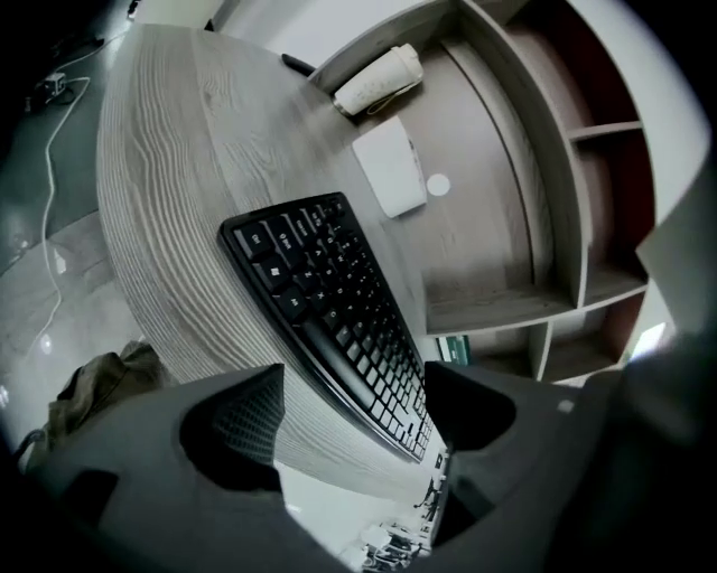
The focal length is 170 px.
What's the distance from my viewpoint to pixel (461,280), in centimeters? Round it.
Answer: 40 centimeters.
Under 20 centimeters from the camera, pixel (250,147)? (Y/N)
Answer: Y.
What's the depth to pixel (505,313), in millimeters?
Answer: 291 millimeters.
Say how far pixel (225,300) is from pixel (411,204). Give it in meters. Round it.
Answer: 0.32 meters.
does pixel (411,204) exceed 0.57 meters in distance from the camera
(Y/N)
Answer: N.
